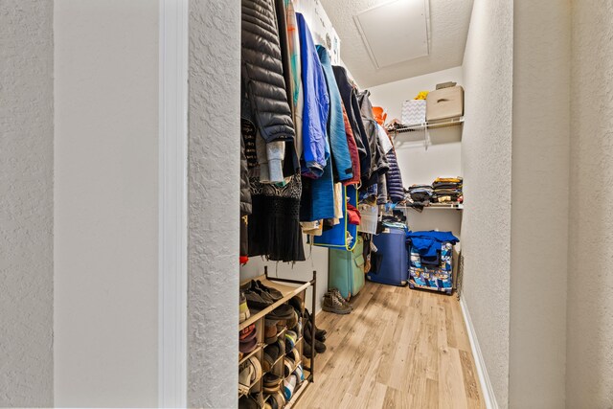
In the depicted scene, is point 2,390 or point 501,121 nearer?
point 2,390

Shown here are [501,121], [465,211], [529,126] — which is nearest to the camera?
[529,126]

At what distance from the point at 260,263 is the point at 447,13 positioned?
96.1 inches

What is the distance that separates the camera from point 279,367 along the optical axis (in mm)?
1133

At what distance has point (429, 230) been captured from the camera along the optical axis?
9.87 ft

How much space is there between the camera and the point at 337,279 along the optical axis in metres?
2.32

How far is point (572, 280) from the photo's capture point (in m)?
0.79

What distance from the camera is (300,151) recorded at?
2.55ft

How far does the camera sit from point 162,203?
326mm

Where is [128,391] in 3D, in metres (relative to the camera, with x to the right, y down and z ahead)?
(-0.26, 0.28, 0.36)

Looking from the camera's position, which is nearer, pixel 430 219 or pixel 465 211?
pixel 465 211

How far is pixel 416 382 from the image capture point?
132 centimetres

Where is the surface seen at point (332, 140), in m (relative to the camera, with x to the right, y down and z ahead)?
(0.11, -0.26, 0.97)

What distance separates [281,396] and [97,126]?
1.23m

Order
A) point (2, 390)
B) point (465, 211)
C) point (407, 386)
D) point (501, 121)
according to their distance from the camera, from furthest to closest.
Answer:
point (465, 211) → point (407, 386) → point (501, 121) → point (2, 390)

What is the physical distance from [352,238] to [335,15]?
73.5 inches

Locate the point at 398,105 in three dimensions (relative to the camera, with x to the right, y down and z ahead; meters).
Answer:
(1.21, -1.29, 3.16)

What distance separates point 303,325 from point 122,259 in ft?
3.93

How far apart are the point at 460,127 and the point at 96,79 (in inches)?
129

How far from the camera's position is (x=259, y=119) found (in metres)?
0.57

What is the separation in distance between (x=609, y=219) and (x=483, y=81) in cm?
122

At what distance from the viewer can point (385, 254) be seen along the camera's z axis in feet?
9.33
